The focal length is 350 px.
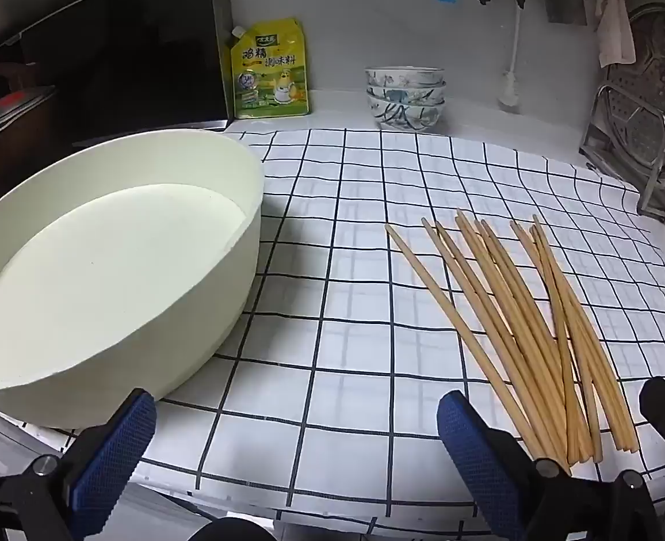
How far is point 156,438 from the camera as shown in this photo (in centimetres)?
15.8

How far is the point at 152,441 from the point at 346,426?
0.107 metres

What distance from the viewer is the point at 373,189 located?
0.363 m

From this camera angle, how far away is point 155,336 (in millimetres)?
134

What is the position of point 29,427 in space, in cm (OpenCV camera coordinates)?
(-19.8, 10.2, 15.0)

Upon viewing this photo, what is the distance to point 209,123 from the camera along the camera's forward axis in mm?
528

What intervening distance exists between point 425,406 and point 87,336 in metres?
0.213

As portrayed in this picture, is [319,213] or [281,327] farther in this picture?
[319,213]

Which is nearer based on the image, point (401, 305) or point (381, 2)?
point (401, 305)

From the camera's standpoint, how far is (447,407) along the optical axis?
10.5 centimetres

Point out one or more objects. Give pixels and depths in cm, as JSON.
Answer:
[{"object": "empty cream tub", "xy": [91, 276], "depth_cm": 22.5}]

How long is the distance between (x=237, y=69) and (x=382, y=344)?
0.520 m

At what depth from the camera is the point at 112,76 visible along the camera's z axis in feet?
1.503

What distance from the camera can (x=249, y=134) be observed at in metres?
0.458

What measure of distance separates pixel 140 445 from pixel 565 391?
9.43 inches

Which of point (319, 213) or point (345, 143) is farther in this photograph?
point (345, 143)

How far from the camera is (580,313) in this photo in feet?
0.779

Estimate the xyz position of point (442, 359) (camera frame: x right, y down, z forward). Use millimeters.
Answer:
(71, 55, 211)
